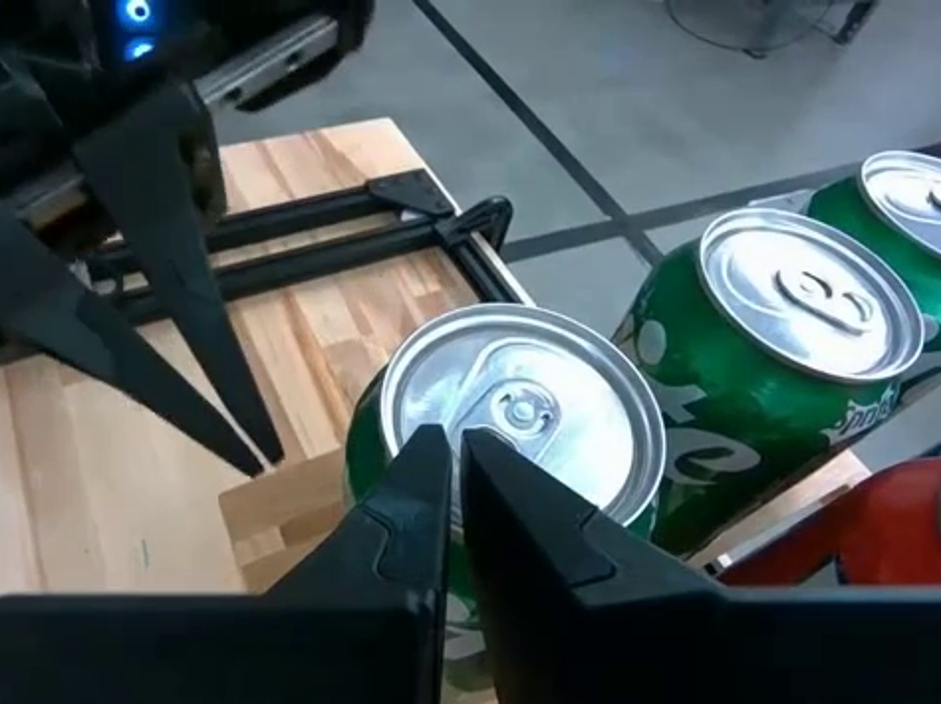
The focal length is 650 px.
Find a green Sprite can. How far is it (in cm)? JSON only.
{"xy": [769, 336], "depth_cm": 14.3}
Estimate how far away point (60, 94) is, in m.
0.135
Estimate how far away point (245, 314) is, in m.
0.493
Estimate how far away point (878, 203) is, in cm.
17.9
